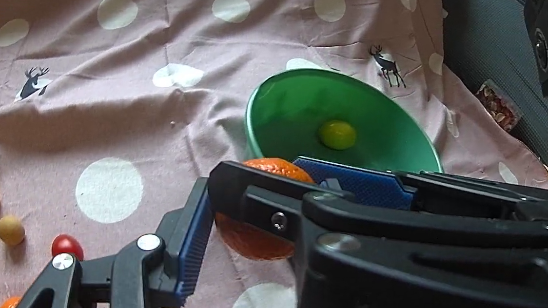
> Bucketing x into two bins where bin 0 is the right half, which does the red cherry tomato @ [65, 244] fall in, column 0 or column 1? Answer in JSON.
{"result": "column 1"}
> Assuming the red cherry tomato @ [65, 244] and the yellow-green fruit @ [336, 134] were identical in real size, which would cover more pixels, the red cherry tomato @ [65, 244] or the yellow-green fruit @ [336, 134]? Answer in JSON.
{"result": "the red cherry tomato"}
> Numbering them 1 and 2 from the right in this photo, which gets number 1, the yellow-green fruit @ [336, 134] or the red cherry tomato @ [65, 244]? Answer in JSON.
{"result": "the yellow-green fruit"}
